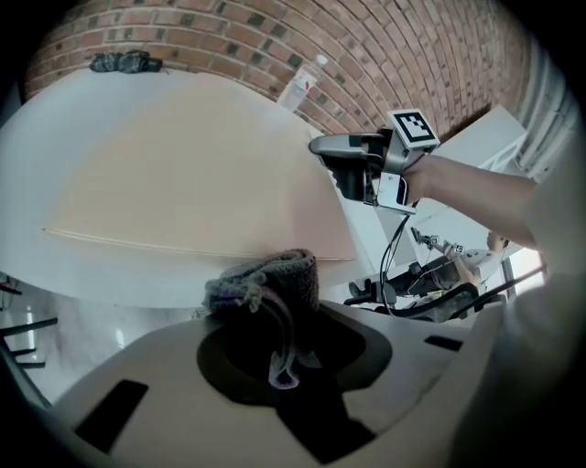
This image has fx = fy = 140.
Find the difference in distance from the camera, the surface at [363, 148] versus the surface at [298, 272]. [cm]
9.4cm

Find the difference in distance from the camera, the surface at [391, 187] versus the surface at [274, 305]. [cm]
9.5cm

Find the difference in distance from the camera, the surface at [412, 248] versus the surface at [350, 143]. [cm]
57.3cm

